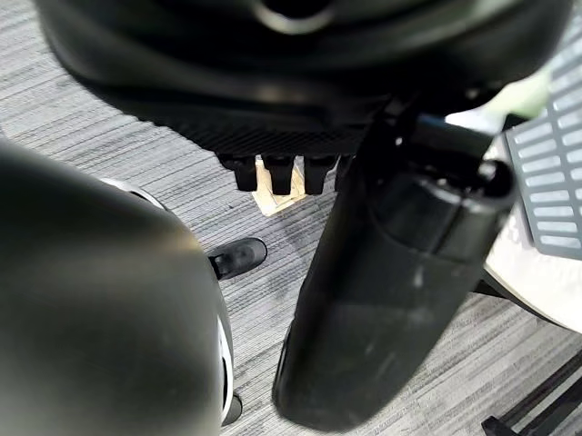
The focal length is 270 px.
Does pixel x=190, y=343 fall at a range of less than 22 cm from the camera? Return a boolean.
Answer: True
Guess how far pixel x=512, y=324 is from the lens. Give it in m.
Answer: Approx. 0.699 m.
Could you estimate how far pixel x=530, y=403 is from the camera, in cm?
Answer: Approx. 68.9 cm.
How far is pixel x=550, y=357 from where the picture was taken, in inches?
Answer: Approx. 28.2 in.
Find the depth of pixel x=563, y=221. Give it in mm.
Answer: Approx. 231 mm.
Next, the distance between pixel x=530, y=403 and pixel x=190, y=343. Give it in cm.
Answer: Approx. 93.3 cm.
